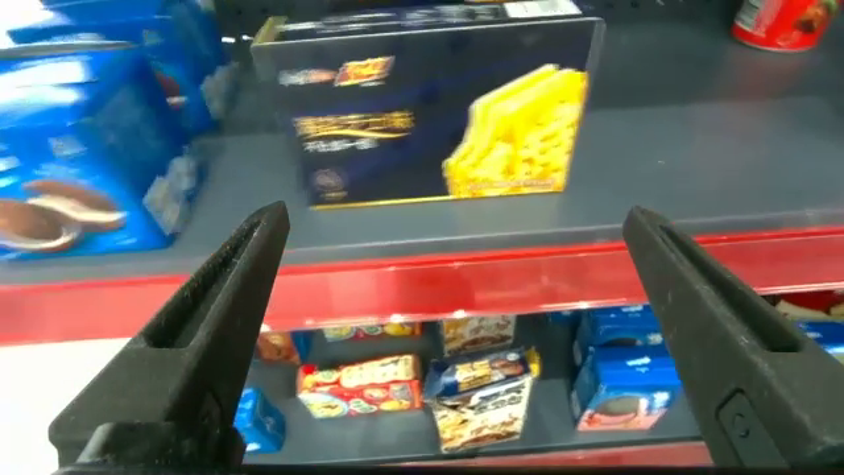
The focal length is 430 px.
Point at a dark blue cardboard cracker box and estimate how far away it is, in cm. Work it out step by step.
Location: (409, 87)
Edges: (279, 114), (585, 92)
Apparent size = √((585 - 279)² + (114 - 92)²) = 307 px
Physical size ≈ 16.2 cm
Depth = focal length · physical size / apparent size = 430 · 16.2 / 307 = 22.7 cm
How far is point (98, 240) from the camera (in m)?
0.249
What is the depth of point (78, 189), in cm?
22.3
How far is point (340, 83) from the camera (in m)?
0.219
